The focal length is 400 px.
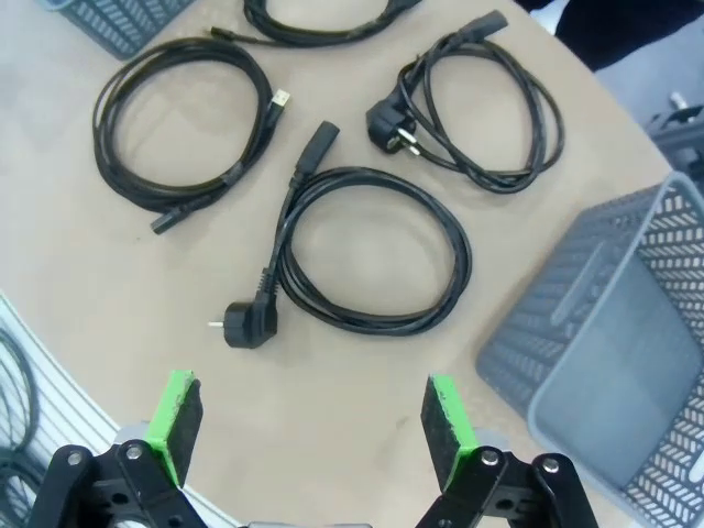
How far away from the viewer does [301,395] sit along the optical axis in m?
0.333

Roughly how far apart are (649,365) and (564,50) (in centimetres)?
35.4

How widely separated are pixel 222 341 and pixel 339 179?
0.168 meters

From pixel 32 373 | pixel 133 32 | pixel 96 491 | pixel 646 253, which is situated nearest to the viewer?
pixel 96 491

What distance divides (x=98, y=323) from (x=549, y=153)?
17.98 inches

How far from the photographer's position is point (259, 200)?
0.329 m

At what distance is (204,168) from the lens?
1.069 feet

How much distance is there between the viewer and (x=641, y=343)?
345 millimetres

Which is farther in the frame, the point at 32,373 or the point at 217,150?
the point at 32,373

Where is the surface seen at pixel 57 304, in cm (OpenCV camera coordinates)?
(-29.1, 3.0, 32.1)

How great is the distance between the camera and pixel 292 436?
0.334 m

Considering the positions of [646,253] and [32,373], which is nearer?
[646,253]

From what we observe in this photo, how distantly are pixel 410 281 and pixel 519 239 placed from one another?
0.108 metres

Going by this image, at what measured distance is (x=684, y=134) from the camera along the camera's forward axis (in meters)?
0.949

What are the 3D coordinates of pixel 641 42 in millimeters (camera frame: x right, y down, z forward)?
(537, -429, 509)

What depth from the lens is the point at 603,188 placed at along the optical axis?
13.48 inches

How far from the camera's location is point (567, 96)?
1.112 feet

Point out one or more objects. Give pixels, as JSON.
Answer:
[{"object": "plugged cable", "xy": [367, 251]}]
